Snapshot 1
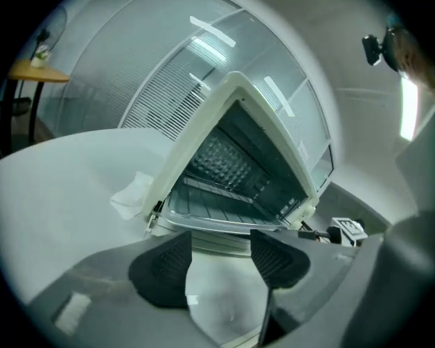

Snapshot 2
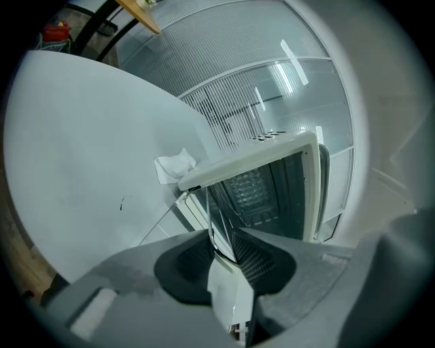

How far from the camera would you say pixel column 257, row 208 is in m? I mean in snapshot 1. 0.345 meters
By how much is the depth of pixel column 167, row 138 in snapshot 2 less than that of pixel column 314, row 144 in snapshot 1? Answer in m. 0.890 meters
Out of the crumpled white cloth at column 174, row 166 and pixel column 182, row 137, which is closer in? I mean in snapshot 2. the crumpled white cloth at column 174, row 166
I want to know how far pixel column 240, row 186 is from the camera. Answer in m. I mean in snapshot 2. 0.431 meters
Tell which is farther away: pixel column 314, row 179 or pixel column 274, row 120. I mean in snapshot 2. pixel column 274, row 120
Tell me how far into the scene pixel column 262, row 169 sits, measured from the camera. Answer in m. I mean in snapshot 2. 0.394 meters
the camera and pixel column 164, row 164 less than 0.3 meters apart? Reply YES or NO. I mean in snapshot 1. YES
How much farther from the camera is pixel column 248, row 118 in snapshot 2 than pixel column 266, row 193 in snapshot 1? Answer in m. 0.440 meters
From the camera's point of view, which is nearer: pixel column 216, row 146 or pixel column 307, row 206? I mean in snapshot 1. pixel column 307, row 206
